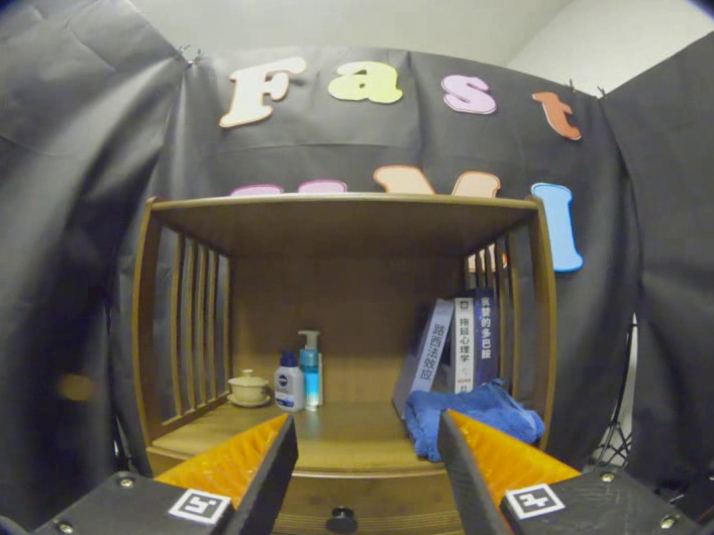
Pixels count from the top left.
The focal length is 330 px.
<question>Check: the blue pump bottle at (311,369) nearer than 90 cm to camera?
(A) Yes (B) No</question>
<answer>(A) Yes</answer>
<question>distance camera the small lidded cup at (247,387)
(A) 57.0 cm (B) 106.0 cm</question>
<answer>(A) 57.0 cm</answer>
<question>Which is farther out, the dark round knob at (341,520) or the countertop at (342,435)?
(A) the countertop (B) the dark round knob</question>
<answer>(A) the countertop</answer>
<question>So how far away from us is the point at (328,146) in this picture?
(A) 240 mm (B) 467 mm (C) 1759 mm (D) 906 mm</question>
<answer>(D) 906 mm</answer>
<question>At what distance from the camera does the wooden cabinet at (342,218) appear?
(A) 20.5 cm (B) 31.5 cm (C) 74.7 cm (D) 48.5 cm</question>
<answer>(D) 48.5 cm</answer>
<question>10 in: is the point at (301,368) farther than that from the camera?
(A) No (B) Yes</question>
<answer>(B) Yes</answer>
